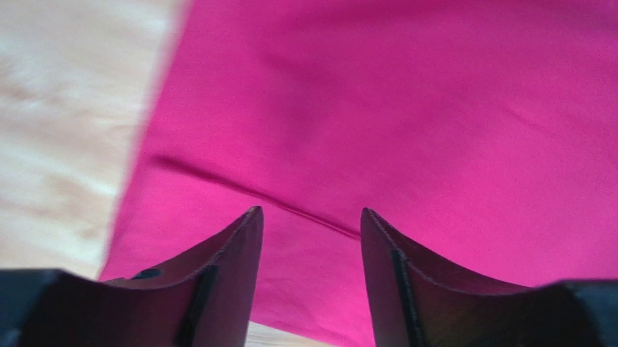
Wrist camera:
camera range to point (247, 291) (m) = 0.11
measured distance point (62, 169) to point (484, 129) (m) = 0.29
3D distance between point (247, 291) and point (267, 155) (m) = 0.12
